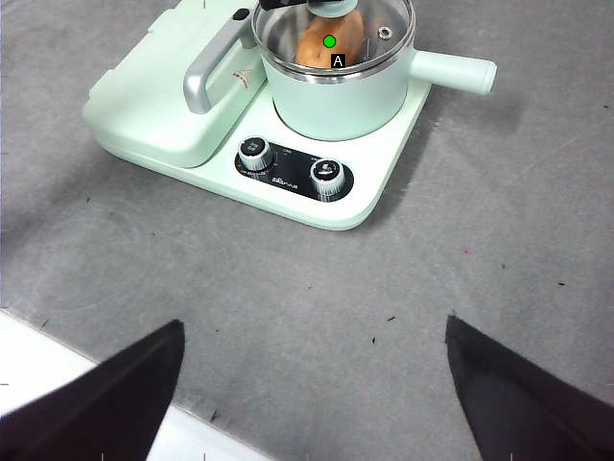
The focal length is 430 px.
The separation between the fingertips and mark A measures 373 millimetres.
